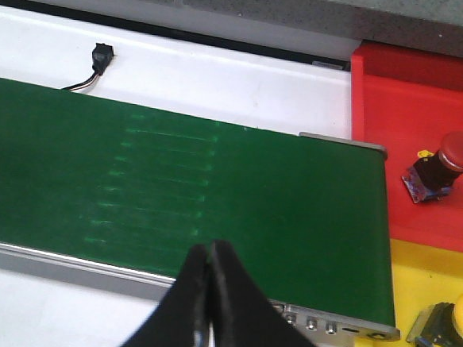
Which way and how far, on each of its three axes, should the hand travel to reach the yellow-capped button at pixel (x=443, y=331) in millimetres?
Right 174 millimeters, down 149 millimeters, forward 137 millimeters
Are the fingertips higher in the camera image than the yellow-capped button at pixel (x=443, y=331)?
Yes
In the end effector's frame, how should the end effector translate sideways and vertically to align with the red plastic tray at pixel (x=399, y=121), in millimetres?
Right 218 millimeters, down 39 millimeters
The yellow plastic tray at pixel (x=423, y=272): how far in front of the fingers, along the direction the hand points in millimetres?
About 206 millimeters
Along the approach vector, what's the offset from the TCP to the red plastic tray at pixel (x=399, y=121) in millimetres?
About 350 millimeters
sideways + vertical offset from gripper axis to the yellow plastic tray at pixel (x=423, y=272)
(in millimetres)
Right 193 millimeters, down 145 millimeters
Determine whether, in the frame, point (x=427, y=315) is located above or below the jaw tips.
Below
